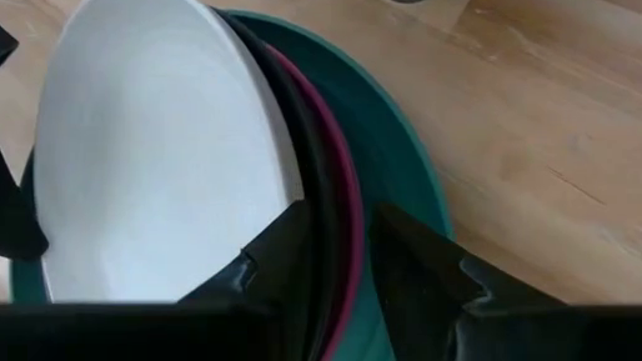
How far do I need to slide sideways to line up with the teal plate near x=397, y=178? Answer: It's 30 mm right.
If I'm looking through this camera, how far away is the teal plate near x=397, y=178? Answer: The depth is 183 mm.
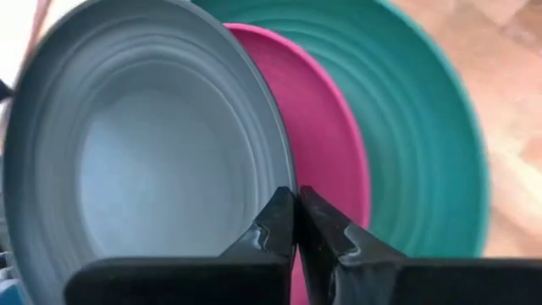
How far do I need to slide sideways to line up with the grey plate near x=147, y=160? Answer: It's 82 mm left.
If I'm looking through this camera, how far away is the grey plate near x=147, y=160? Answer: The depth is 159 mm.
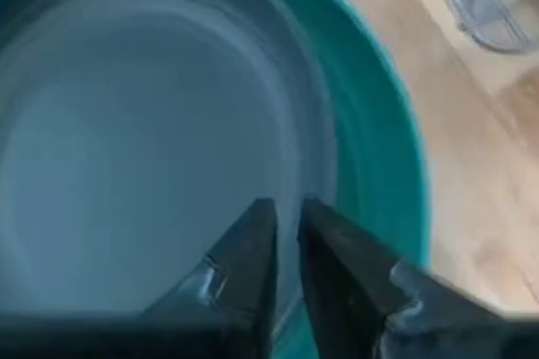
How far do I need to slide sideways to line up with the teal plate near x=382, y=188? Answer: It's 43 mm right.
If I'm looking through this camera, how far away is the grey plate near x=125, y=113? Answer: The depth is 205 mm.
